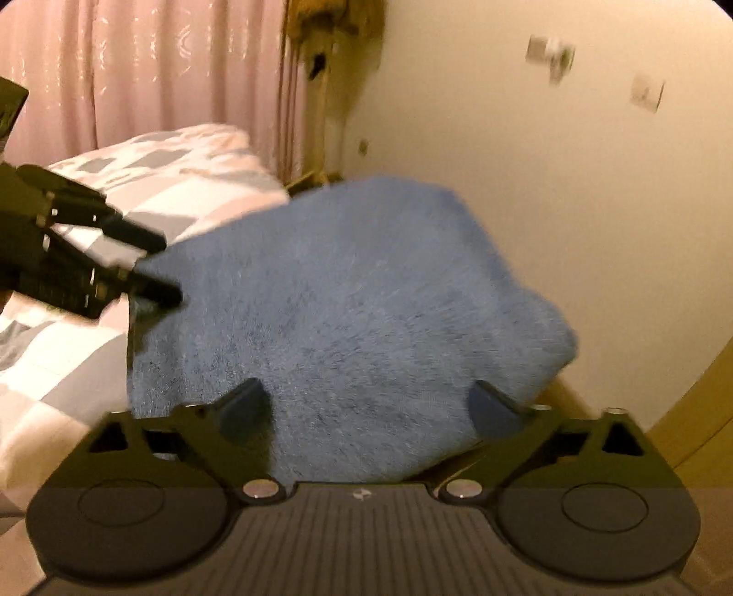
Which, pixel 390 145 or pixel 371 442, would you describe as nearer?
pixel 371 442

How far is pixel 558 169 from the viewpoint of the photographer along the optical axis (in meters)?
0.892

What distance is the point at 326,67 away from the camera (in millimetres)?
1464

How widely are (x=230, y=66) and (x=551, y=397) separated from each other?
2.066 metres

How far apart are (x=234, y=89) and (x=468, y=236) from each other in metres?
1.804

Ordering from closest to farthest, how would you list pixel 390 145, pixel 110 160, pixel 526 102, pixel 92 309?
pixel 92 309
pixel 110 160
pixel 526 102
pixel 390 145

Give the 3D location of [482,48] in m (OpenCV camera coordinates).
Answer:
(0.434, -0.955, 0.940)

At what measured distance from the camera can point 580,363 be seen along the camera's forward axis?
984 millimetres

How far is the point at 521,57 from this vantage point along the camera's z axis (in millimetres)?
830

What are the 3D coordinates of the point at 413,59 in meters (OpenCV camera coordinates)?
(0.224, -1.129, 1.248)

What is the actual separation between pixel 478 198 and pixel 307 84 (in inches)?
44.69

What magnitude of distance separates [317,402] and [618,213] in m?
1.017

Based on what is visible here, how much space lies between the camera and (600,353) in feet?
2.969

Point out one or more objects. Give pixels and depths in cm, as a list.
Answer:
- pink curtain (151, 68): 111.6 cm

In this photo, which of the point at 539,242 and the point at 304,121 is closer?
the point at 539,242

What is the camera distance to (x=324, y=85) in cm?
154.7

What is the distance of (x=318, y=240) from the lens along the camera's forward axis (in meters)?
0.206

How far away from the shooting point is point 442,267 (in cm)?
18.5
